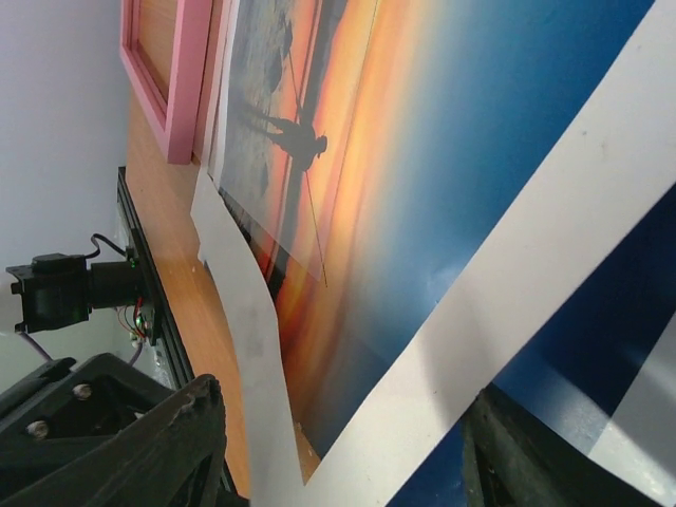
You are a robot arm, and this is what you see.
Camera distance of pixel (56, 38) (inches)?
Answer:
24.7in
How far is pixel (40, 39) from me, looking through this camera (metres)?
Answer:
0.619m
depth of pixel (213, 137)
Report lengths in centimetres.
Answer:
31.3cm
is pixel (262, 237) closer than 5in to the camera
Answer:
no
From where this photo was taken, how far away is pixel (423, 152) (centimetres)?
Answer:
13.5cm
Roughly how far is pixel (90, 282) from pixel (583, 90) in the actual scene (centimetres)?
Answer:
56.7cm
